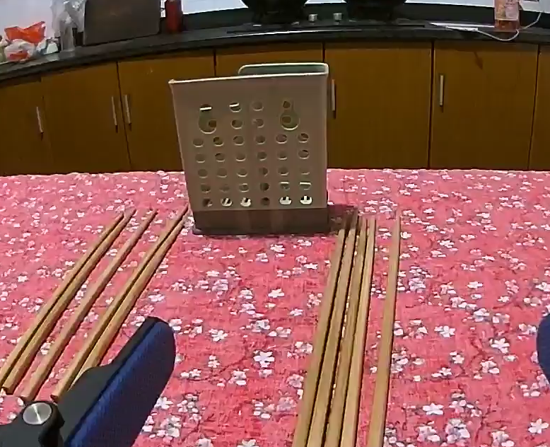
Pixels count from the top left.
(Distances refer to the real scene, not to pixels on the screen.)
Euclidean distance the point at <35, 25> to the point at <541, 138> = 2.5 m
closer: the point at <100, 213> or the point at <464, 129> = the point at <100, 213>
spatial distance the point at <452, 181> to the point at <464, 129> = 1.1 m
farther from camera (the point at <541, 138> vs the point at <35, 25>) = the point at <35, 25>
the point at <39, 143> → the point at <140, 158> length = 0.5 m
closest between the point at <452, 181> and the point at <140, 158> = the point at <452, 181>
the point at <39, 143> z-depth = 1.6 m
